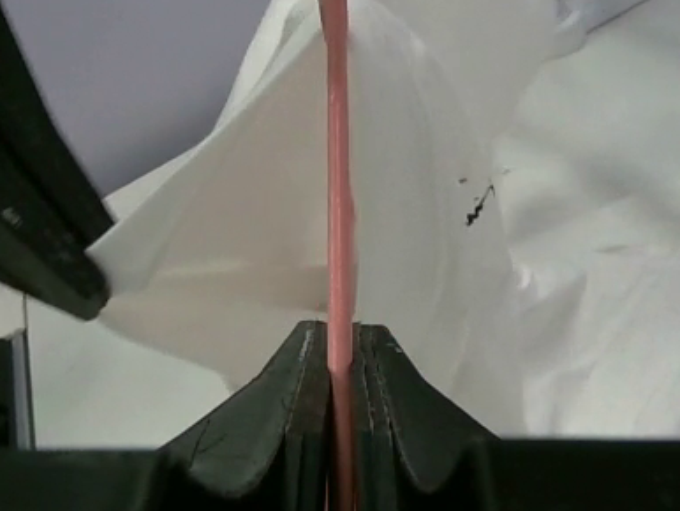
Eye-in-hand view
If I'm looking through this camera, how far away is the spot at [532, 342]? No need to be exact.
43cm
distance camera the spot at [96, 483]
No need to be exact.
3cm
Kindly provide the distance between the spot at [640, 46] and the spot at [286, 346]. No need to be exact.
58cm
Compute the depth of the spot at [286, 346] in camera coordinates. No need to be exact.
12cm
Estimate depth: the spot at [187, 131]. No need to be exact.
77cm
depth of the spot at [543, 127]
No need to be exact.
57cm
